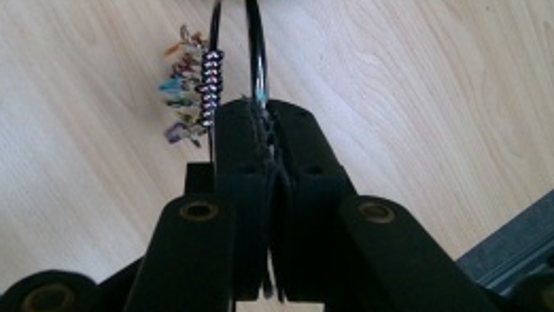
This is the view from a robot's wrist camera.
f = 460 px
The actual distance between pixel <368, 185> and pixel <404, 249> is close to 28 centimeters.
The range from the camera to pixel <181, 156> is 30 centimeters.
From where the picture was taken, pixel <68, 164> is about 28 centimeters away.
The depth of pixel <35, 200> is 27 centimeters.
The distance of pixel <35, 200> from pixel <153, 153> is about 8 centimeters.
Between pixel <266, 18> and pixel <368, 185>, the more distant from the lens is pixel <368, 185>.
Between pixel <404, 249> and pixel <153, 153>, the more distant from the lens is pixel <153, 153>.
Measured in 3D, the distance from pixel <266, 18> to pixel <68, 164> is 16 centimeters.
